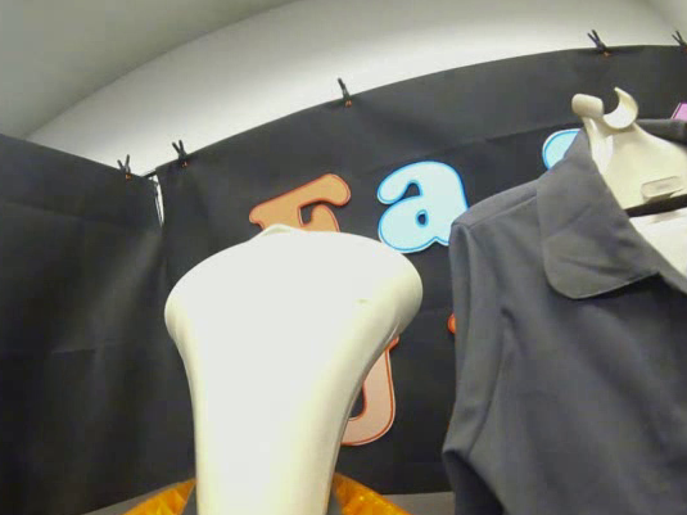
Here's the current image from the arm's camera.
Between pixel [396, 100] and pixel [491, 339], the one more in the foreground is pixel [491, 339].
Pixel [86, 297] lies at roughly 89.9 centimetres from the camera.
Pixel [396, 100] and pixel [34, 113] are 217.3 centimetres apart.
